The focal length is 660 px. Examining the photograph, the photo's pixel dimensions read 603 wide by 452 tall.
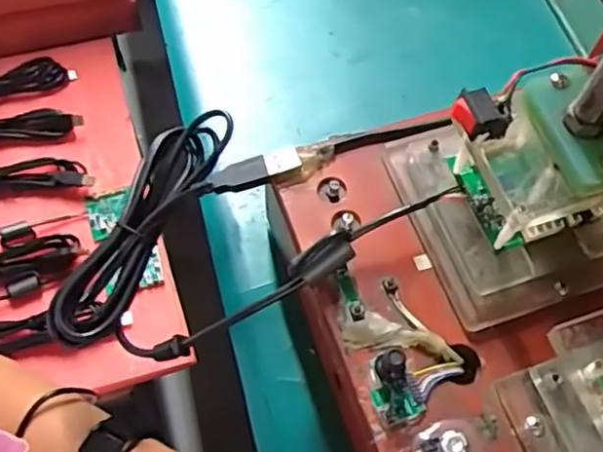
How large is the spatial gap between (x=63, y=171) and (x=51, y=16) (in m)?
0.229

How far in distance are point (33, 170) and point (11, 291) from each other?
0.445ft

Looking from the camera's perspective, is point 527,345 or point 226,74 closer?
point 527,345

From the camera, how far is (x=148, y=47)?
1406 millimetres

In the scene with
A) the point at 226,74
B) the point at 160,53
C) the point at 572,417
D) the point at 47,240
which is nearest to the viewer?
the point at 572,417

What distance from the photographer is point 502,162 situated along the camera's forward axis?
340 mm

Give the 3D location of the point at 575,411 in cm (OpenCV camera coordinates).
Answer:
(12.1, 8.2, 29.0)

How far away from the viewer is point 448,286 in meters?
0.337

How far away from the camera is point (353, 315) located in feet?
1.063

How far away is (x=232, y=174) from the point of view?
361mm

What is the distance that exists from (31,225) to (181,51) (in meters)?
0.301

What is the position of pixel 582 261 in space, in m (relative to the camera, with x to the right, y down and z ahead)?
(0.140, 0.018, 0.328)

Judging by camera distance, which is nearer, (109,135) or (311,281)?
(311,281)

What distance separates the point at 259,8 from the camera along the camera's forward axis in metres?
0.532

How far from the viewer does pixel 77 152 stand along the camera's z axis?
0.764m

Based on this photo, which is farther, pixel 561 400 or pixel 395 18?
pixel 395 18

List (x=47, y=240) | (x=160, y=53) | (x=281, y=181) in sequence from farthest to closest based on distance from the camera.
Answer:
(x=160, y=53) → (x=47, y=240) → (x=281, y=181)

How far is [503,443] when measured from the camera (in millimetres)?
301

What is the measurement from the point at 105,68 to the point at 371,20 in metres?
0.433

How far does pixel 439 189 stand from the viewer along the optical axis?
0.336m

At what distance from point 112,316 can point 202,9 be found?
0.283 m

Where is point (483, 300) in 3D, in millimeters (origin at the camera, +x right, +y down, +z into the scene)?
(89, 36, 322)

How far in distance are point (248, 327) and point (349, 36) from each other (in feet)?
0.806
